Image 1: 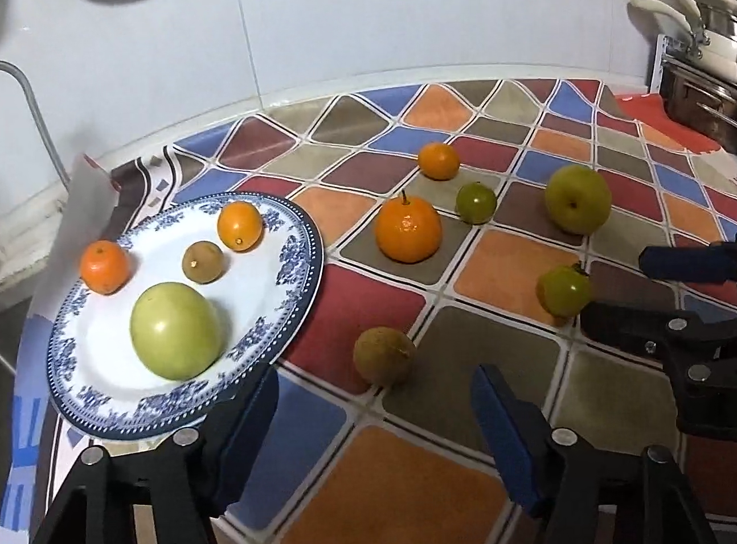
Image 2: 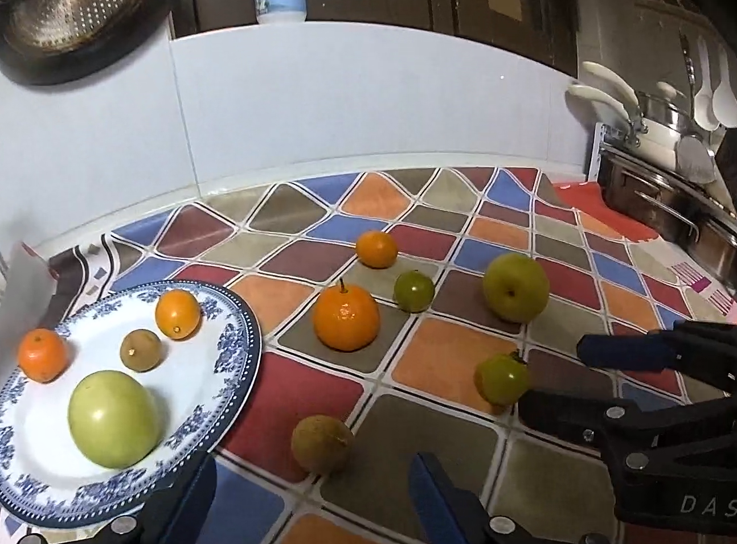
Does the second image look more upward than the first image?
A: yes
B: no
A
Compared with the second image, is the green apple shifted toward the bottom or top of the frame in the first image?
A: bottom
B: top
B
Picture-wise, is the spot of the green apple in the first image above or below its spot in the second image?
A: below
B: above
B
